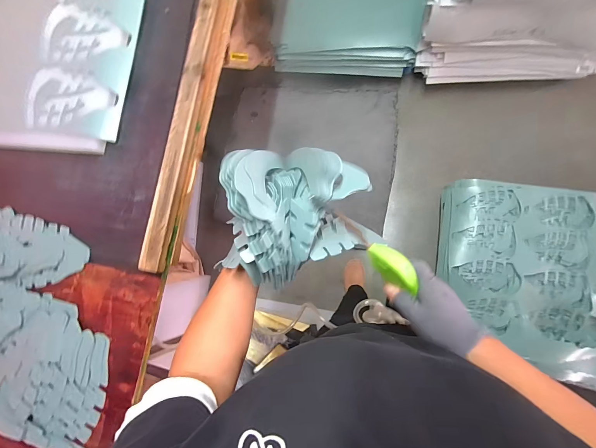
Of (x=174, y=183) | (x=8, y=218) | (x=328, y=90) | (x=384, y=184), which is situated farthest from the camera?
(x=328, y=90)

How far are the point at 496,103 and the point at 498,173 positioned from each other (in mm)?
301

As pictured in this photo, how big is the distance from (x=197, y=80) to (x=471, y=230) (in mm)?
973

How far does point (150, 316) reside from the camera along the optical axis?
1.540 ft

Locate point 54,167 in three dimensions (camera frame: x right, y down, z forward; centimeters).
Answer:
(-44.4, -10.2, 52.7)

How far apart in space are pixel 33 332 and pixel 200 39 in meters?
0.574

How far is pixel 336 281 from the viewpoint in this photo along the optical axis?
1.384 m

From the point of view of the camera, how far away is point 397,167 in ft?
4.218

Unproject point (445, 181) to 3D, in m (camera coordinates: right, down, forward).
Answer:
(0.693, -0.202, 1.361)

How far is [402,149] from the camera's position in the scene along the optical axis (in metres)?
1.285

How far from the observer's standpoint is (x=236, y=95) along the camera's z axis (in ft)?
4.783

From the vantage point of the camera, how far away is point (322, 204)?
0.357 meters

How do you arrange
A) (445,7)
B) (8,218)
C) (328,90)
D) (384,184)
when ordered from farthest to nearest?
(328,90), (384,184), (445,7), (8,218)

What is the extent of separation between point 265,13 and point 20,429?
178.9 centimetres

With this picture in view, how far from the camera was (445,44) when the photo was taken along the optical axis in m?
1.051

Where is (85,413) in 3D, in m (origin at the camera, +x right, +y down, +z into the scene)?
(-0.343, 0.305, 0.466)

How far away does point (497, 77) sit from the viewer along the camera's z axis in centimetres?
114.4

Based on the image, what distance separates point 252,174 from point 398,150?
3.588 feet

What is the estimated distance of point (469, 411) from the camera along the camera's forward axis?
0.692 feet

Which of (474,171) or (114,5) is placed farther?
(474,171)

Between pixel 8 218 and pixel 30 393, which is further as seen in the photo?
pixel 8 218

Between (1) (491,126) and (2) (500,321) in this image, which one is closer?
(2) (500,321)

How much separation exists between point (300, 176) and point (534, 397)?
1.167 ft
